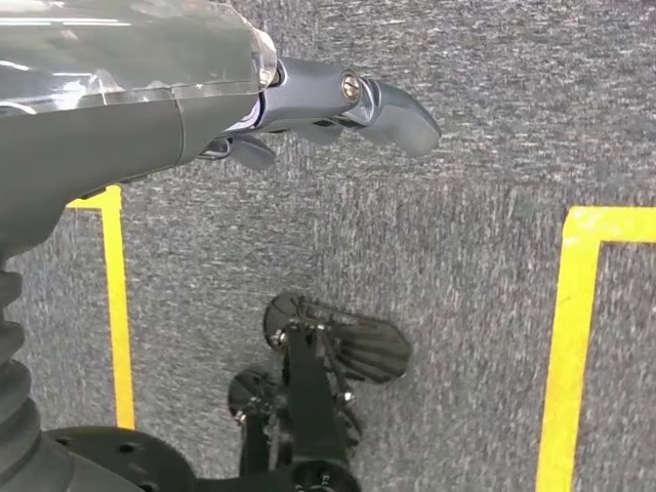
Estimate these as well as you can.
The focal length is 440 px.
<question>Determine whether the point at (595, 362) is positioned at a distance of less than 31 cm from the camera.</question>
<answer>Yes</answer>
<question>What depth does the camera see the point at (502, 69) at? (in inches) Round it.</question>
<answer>8 in</answer>
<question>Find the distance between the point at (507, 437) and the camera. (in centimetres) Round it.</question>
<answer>21 cm</answer>
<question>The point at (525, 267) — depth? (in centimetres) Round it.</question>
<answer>20 cm</answer>
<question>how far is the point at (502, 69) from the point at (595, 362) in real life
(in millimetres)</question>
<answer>136 mm</answer>
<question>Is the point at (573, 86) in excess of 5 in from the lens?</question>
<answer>Yes</answer>
